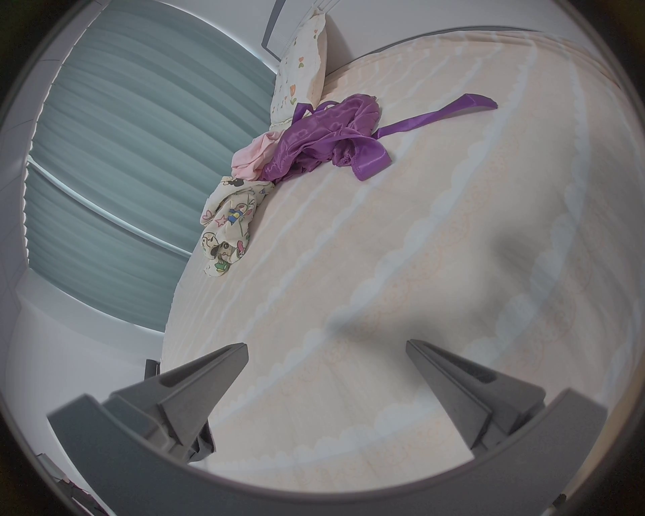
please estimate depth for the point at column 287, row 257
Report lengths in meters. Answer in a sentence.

From the lens, the point at column 287, row 257 is about 0.209 m away.

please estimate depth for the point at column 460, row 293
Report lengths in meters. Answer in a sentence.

From the lens, the point at column 460, row 293 is about 0.079 m away.

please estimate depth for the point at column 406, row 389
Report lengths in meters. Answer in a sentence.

From the lens, the point at column 406, row 389 is about 0.077 m away.

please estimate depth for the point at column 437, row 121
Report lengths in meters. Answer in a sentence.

From the lens, the point at column 437, row 121 is about 0.126 m away.

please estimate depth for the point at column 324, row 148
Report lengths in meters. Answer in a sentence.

From the lens, the point at column 324, row 148 is about 0.209 m away.

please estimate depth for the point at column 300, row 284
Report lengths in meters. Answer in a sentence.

From the lens, the point at column 300, row 284 is about 0.173 m away.

